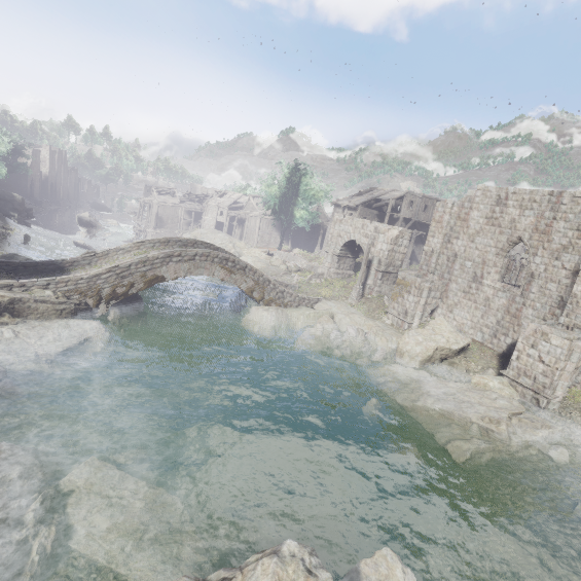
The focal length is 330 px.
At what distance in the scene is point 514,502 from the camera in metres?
10.7

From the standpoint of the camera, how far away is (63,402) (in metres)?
12.2

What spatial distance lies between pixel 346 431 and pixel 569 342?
35.4 ft

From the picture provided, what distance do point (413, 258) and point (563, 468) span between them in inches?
1291

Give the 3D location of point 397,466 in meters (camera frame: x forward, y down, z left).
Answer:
(11.90, 6.40, -3.92)

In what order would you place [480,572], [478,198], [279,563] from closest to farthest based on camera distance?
[279,563] < [480,572] < [478,198]

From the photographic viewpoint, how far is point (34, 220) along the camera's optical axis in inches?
1980

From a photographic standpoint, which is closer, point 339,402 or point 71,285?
point 339,402

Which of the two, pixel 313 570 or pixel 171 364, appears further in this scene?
pixel 171 364

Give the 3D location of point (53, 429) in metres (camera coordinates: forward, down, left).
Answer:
(10.98, 4.44, 7.55)

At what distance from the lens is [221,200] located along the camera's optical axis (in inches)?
2607

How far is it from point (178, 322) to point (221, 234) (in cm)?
3167

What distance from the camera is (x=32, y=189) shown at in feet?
230

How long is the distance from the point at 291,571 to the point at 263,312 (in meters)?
18.1

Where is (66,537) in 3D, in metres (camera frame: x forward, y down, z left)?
(7.81, 5.60, 5.07)

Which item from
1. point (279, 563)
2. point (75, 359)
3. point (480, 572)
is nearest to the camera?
point (279, 563)

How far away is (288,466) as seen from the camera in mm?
11440

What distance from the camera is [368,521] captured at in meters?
9.70

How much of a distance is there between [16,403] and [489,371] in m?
20.9

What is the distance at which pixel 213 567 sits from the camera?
26.0ft

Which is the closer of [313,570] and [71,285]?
[313,570]

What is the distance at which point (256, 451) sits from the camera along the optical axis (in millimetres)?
11896

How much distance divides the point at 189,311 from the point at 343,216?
16.8 meters
